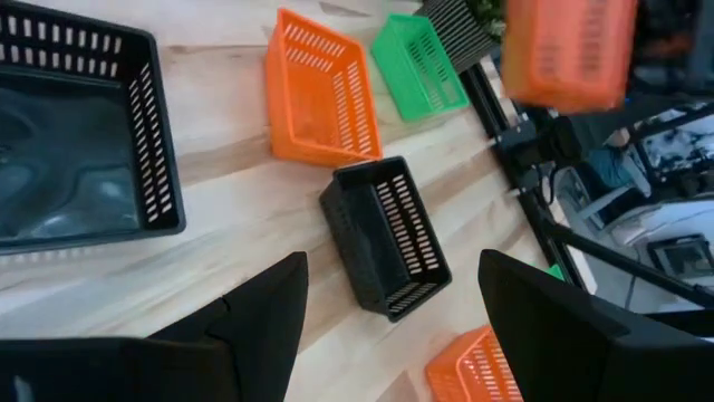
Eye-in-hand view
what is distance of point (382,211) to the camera 17.5 inches.
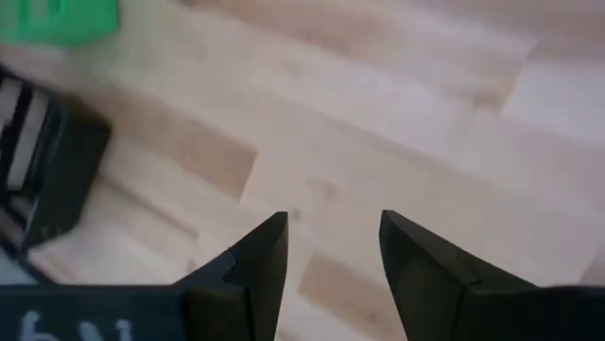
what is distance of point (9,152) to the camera 12.5 inches.
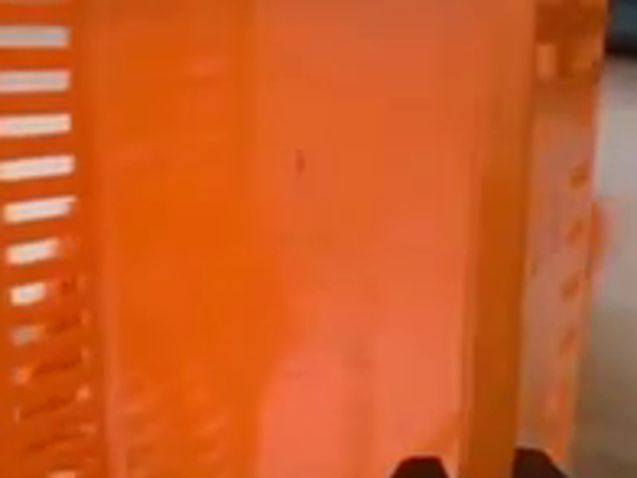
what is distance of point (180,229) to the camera 6.9 inches.
